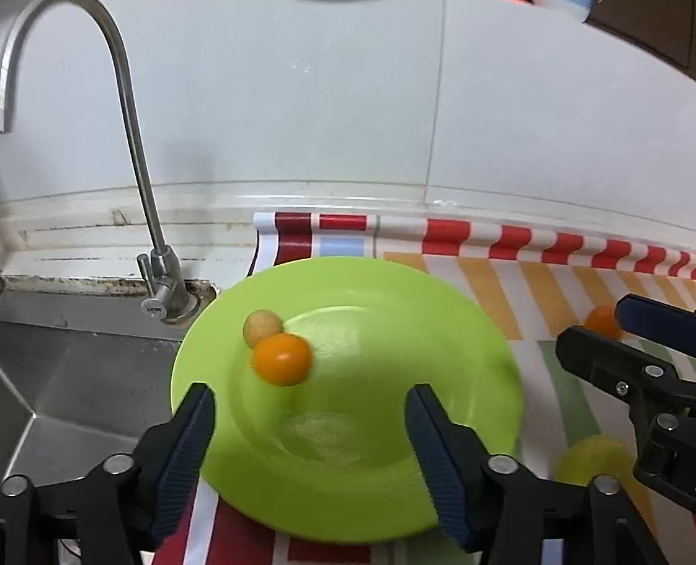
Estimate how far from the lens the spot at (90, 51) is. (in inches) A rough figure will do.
about 9 in
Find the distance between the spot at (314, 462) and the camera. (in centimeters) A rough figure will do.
about 19 cm
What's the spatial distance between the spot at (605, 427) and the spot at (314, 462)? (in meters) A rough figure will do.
about 0.21 m
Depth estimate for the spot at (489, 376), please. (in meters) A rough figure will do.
about 0.23 m
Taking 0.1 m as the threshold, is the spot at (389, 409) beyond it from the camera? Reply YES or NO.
YES
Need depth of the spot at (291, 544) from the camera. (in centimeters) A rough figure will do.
about 16 cm
